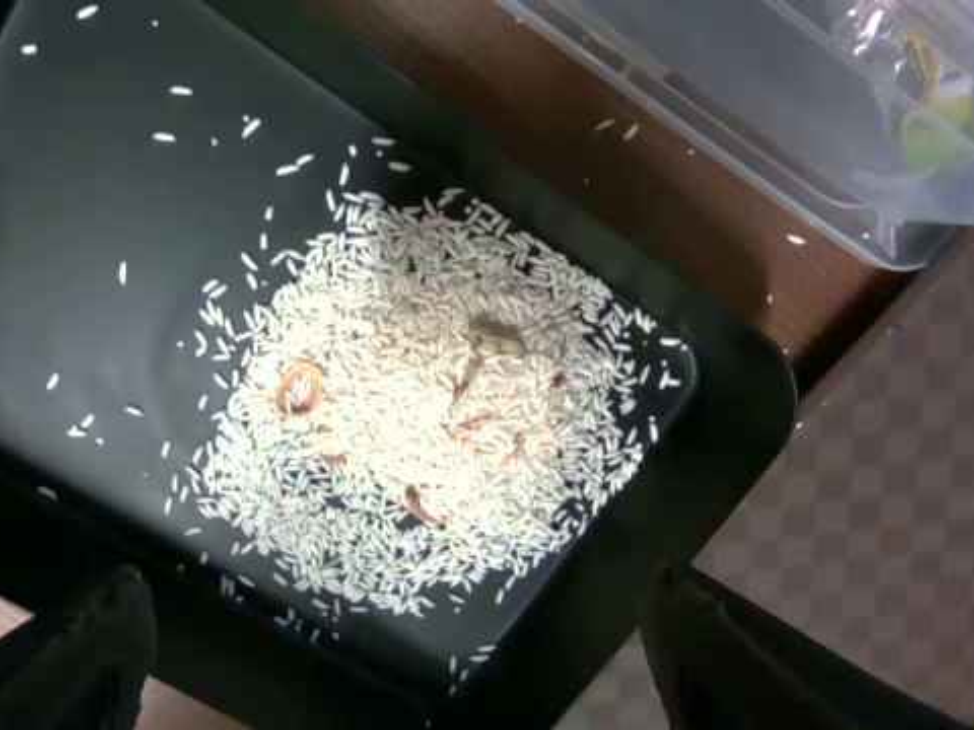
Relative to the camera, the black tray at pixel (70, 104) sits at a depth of 20.0 cm.
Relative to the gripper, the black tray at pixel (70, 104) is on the left.
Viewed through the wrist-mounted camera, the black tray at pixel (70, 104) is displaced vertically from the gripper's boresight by 5.6 cm up.
